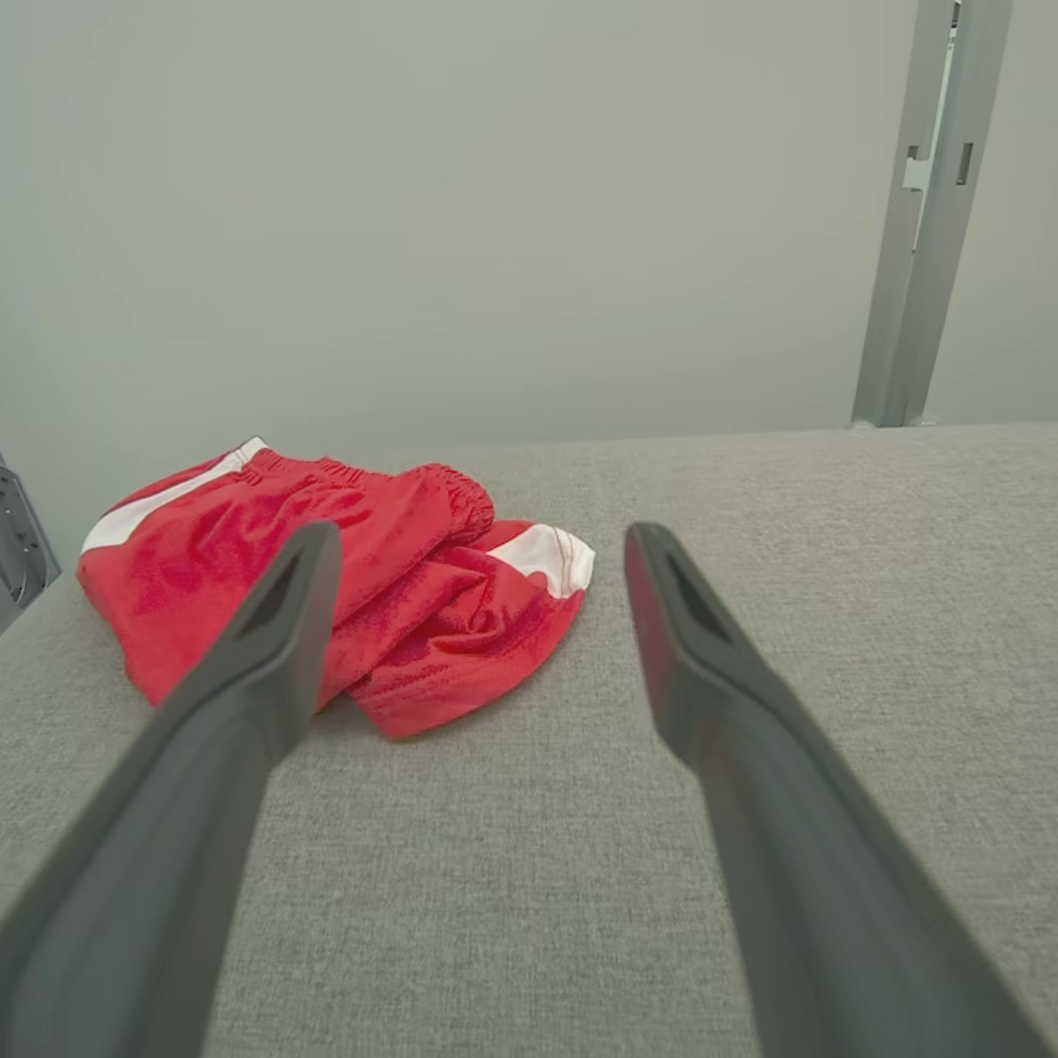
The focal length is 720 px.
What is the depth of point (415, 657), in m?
0.262
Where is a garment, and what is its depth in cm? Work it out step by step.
Position in the image: (459, 582)
Edges: (83, 553), (570, 623)
Size in the image = √((570 − 83)² + (623 − 553)²) = 492 px
Real size ≈ 21.5 cm
Depth = focal length × real size ÷ size in the image = 720 × 21.5 ÷ 492 = 31.5 cm
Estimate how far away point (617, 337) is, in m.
0.723
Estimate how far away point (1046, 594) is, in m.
0.283
